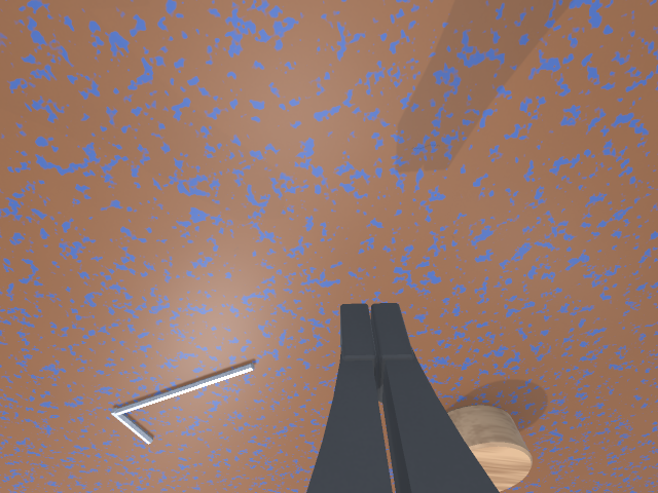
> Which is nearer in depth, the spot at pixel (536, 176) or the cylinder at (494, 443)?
The spot at pixel (536, 176), I think.
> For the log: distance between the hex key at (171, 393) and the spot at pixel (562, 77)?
About 19.9 centimetres.
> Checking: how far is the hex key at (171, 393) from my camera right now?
It's 16.7 centimetres away.
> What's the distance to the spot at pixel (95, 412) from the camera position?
17.7 centimetres, roughly.
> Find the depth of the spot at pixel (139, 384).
The camera is 16.7 centimetres from the spot at pixel (139, 384).
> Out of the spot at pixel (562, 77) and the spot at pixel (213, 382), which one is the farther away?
That would be the spot at pixel (213, 382).
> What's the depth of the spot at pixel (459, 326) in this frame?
I'd estimate 15.5 centimetres.
